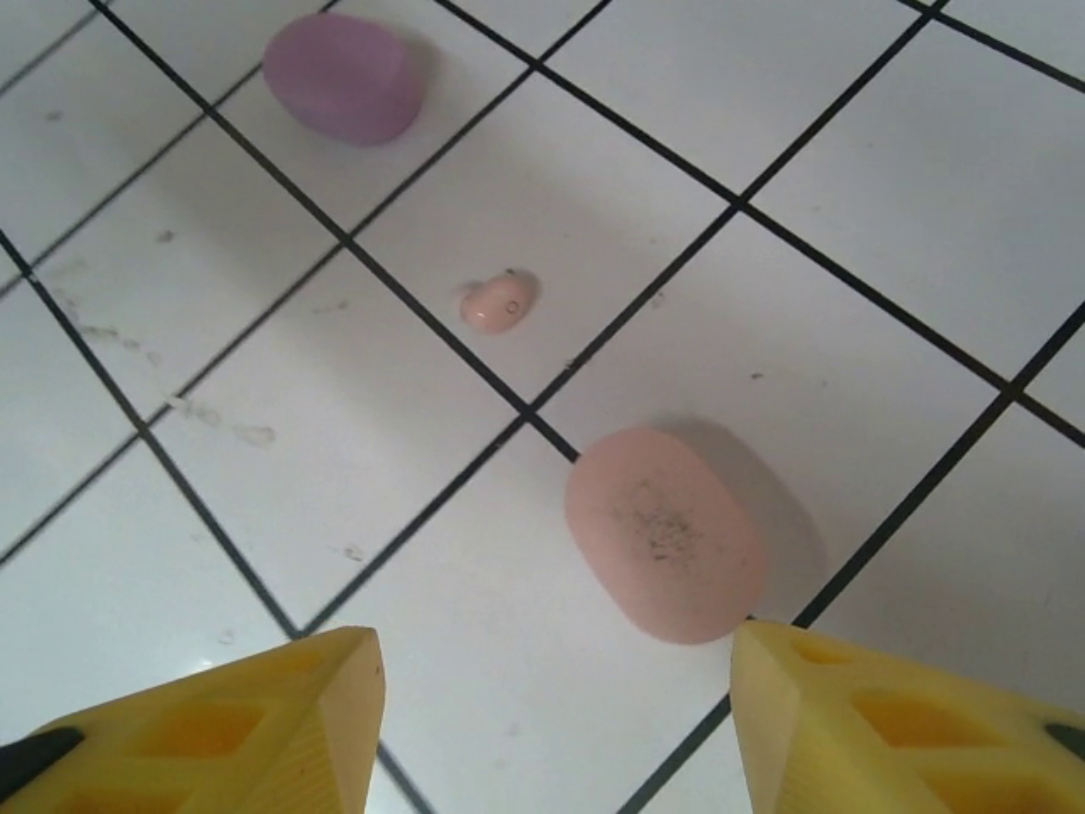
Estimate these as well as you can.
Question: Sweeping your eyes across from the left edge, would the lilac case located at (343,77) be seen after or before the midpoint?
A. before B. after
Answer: A

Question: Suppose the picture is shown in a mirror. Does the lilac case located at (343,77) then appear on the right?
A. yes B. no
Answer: A

